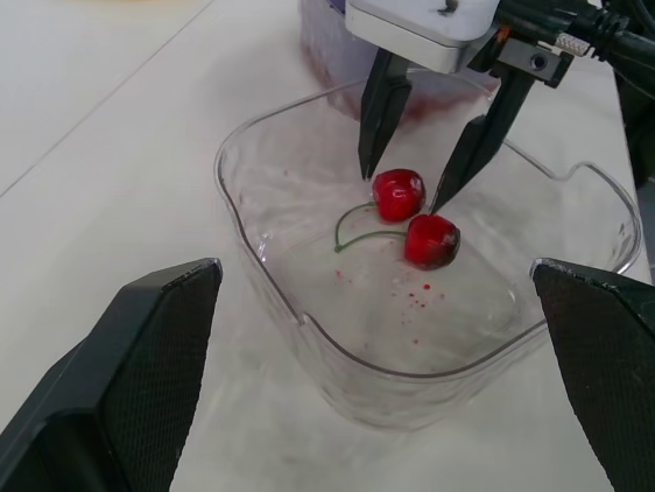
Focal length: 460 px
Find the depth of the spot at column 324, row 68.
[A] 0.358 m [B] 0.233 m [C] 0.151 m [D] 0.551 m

[A] 0.358 m

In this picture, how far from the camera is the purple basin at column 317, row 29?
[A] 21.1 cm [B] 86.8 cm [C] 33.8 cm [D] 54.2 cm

[C] 33.8 cm

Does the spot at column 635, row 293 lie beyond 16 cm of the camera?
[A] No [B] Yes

[A] No

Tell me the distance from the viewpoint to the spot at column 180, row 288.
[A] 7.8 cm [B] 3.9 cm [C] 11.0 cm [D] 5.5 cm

[A] 7.8 cm

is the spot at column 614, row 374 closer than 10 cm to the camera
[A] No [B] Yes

[B] Yes

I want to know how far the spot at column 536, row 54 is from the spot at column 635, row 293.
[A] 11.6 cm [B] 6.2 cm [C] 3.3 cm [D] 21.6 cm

[A] 11.6 cm

